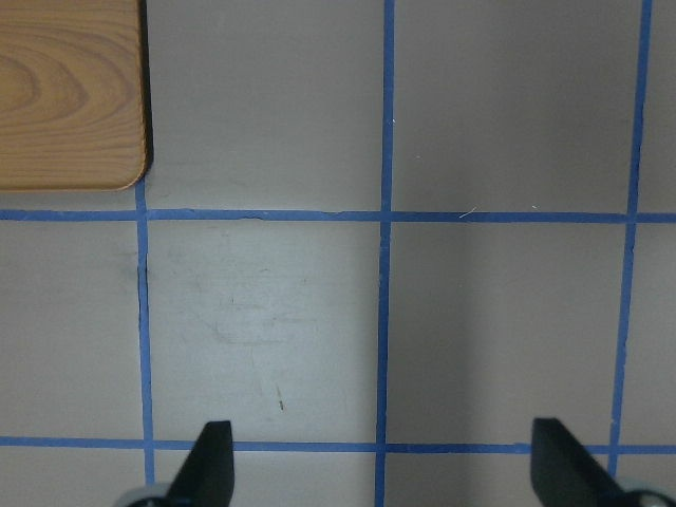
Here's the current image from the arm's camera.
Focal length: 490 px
In camera coordinates, point 31,318 has a depth of 20 inches.
Point 373,452 sits 20 inches from the camera.
The depth of point 217,281 is 19 inches.
Point 376,390 has a depth from the camera of 20 inches.
From where the picture was taken, point 89,33 is about 18 inches away.
Point 545,281 sits 19 inches from the camera.
The depth of point 398,124 is 19 inches.
